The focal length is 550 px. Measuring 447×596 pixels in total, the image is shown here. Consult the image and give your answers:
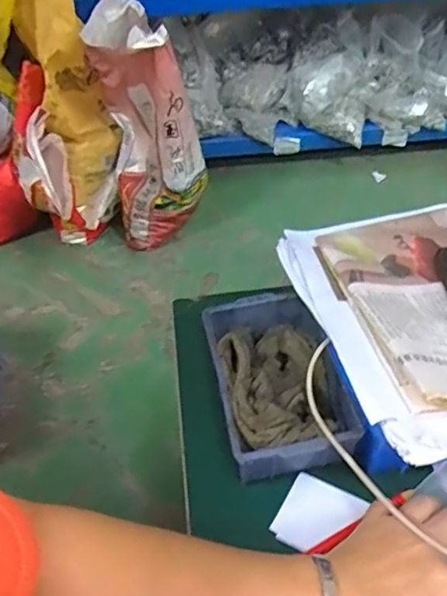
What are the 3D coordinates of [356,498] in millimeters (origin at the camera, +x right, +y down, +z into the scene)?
(99, 150, 393)

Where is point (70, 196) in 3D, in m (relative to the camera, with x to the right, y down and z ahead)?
(-0.410, -0.271, 1.514)

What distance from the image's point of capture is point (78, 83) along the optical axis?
1.523m

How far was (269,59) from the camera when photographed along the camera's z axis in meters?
1.807

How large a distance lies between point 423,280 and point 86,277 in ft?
4.660

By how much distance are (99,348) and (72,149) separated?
1.964 ft

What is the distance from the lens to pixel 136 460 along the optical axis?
1.296 metres

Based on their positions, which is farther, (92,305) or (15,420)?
(92,305)

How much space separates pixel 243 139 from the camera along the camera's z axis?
6.168 ft

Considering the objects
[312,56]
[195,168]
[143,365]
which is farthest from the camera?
[312,56]

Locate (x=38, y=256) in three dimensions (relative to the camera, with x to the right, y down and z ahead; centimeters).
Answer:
(-61.6, -13.6, 186.9)

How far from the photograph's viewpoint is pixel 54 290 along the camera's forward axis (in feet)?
5.563

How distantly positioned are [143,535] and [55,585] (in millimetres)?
53

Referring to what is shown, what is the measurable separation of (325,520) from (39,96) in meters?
1.520

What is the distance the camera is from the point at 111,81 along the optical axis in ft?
4.691

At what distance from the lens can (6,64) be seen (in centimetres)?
164.3

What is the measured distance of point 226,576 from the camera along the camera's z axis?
0.952 feet

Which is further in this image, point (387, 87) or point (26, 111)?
point (387, 87)

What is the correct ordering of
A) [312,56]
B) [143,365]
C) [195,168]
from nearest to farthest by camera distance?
[143,365] → [195,168] → [312,56]

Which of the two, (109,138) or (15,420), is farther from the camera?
(109,138)

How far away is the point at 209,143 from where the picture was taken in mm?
1859

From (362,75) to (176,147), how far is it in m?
0.720

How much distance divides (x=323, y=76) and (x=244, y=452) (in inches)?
65.51
